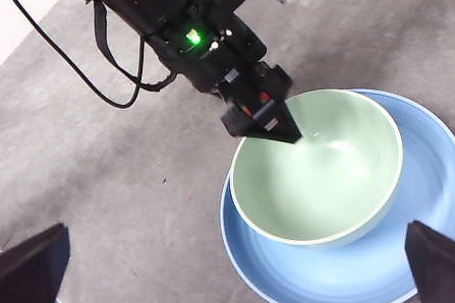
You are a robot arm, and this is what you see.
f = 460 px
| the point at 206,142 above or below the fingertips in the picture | Above. |
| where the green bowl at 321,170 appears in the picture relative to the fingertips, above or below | Above. |
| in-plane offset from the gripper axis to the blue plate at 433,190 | 15 cm right; 10 cm down. |
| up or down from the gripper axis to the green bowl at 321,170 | Down. |
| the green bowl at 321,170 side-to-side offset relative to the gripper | 7 cm right. |
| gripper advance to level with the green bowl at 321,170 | 25 cm. |
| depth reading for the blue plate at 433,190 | 35 cm. |
